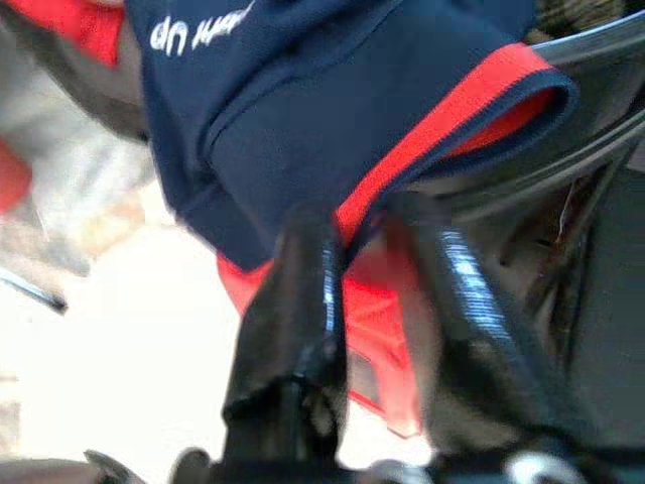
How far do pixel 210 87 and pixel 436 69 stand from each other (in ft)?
0.292

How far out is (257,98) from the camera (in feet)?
0.454

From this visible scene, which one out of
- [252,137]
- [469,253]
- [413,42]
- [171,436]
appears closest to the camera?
[469,253]

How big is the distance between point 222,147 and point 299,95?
38 mm

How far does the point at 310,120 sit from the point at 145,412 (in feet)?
2.742

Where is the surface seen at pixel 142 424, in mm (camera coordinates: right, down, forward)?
(-349, 358, 779)

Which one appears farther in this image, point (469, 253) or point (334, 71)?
point (334, 71)

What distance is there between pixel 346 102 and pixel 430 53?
0.026m

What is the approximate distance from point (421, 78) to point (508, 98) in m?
0.024

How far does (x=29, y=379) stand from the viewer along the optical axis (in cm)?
87.2

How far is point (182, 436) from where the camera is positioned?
0.752 metres

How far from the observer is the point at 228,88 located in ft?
0.476

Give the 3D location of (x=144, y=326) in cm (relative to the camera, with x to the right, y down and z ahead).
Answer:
(-38.3, 19.0, 86.6)

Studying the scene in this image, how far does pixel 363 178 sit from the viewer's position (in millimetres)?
107

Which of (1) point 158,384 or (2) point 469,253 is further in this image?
(1) point 158,384

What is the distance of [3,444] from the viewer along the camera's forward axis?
82.2cm

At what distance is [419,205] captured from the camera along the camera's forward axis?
87 mm

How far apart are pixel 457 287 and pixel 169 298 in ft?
2.937

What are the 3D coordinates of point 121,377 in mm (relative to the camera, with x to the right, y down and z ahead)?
(-414, 286, 827)

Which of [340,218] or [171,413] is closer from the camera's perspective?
[340,218]

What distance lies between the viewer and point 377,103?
114 mm

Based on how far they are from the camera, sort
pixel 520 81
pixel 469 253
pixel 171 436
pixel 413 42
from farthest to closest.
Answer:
pixel 171 436 > pixel 413 42 > pixel 520 81 > pixel 469 253

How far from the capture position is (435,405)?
67 mm
